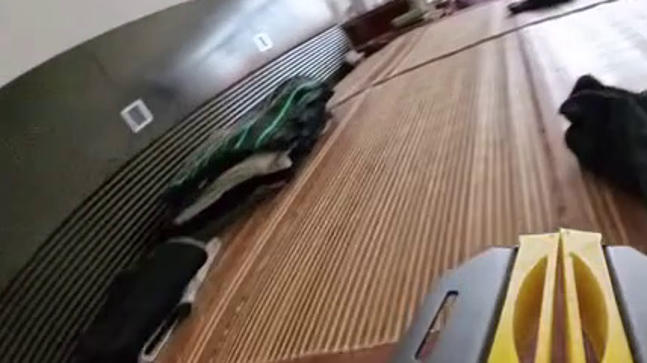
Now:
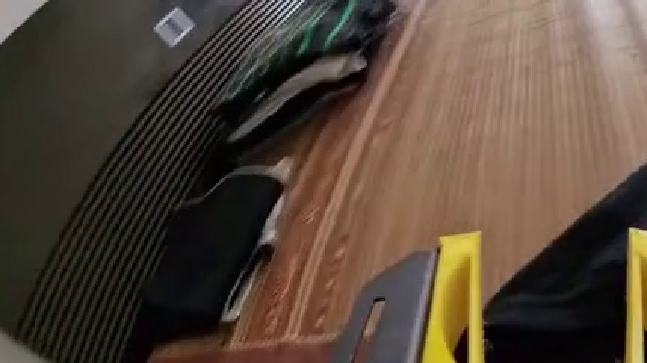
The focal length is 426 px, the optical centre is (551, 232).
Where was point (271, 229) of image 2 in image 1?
[192, 291]
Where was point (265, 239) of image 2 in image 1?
[185, 299]
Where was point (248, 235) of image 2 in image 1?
[173, 290]
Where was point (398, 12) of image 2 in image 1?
[332, 122]
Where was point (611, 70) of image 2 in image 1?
[474, 157]
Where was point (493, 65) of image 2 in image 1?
[388, 161]
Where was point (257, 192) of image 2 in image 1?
[188, 256]
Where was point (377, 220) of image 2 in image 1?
[271, 282]
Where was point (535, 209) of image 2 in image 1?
[386, 266]
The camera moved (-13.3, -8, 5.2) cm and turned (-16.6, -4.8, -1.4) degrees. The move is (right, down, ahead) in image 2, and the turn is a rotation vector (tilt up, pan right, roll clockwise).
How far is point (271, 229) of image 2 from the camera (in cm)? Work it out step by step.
Same point in image 1: (192, 291)
Lens distortion: too large to triangulate
Depth ≈ 56.0 cm
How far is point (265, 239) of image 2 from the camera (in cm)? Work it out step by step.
Same point in image 1: (185, 299)
Lens distortion: too large to triangulate
Depth ≈ 54.1 cm
